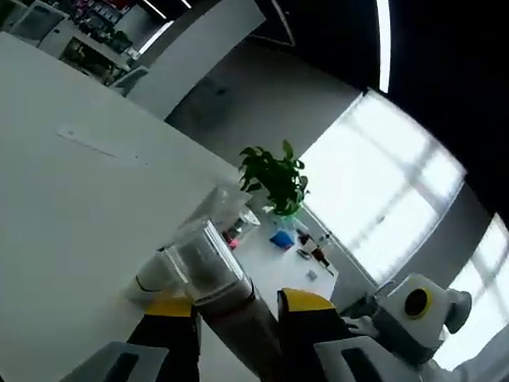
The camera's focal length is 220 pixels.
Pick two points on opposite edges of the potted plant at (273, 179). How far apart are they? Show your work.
Actual size ≈ 32.2 cm
Edges: (268, 151), (280, 215)
Apparent size = √((280 - 268)² + (215 - 151)²) = 65 px
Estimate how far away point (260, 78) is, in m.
3.06
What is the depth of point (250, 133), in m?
2.92
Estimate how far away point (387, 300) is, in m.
0.15
